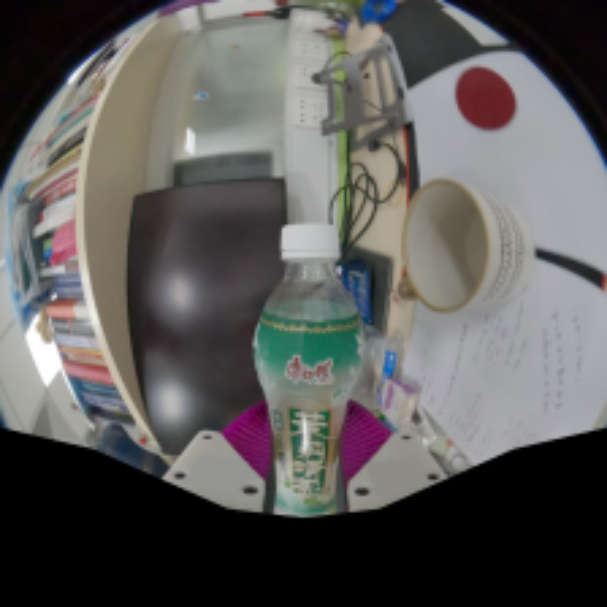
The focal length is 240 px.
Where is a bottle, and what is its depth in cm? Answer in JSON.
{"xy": [307, 342], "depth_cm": 9.4}
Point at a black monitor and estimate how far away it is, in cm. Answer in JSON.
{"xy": [204, 261], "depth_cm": 38.8}
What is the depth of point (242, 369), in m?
0.41
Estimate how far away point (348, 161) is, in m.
0.45
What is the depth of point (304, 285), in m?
0.10
